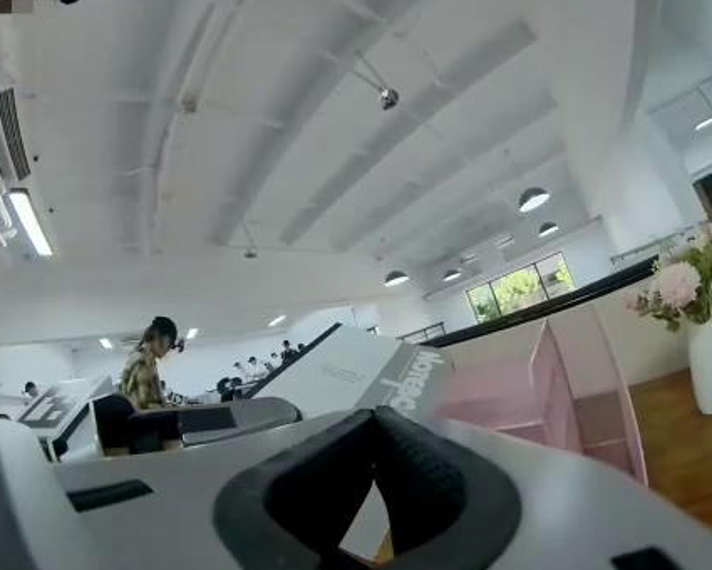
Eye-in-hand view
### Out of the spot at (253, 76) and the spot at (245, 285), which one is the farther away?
The spot at (245, 285).

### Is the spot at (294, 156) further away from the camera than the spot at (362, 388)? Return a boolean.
True

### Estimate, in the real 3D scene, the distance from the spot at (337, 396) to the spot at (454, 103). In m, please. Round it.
3.8 m.

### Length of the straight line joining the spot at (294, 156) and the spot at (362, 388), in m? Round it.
3.6 m.

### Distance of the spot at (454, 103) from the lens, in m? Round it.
2.7 m.

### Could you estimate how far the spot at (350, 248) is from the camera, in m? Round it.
6.0 m.

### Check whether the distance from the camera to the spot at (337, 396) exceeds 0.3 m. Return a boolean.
False

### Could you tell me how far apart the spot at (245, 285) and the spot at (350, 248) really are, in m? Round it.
2.5 m.

